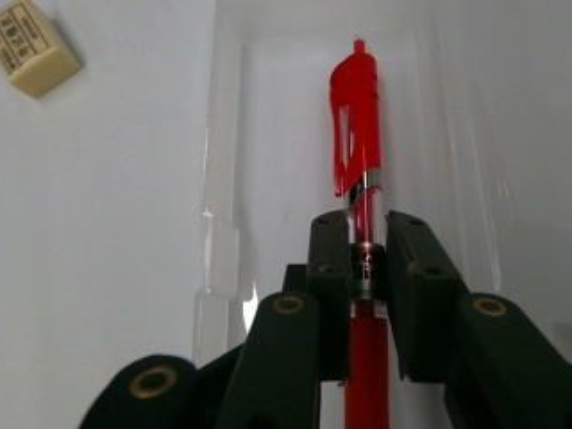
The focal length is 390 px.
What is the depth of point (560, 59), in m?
0.133
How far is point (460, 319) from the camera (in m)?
0.066
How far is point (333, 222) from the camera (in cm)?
9.3
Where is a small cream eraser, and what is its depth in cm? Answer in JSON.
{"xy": [29, 49], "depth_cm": 14.4}
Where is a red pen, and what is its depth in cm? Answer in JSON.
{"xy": [358, 134], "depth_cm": 10.3}
